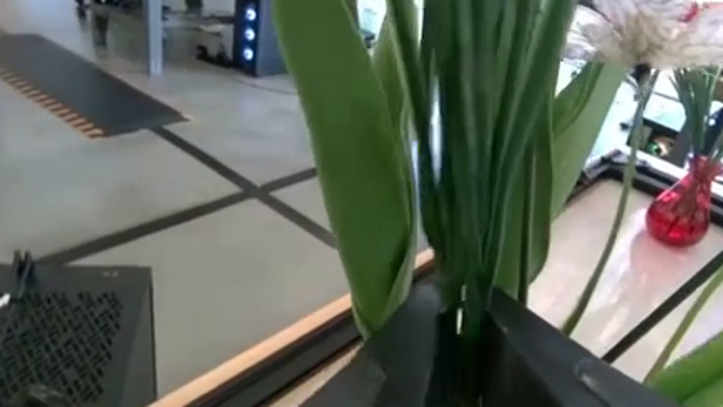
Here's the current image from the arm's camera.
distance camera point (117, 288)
Around 2.6 feet

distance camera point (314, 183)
Around 8.0 feet

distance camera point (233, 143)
Around 8.7 feet

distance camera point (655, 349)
Around 1.4 feet

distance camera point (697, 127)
Around 1.8 feet

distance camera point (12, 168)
Around 7.0 feet

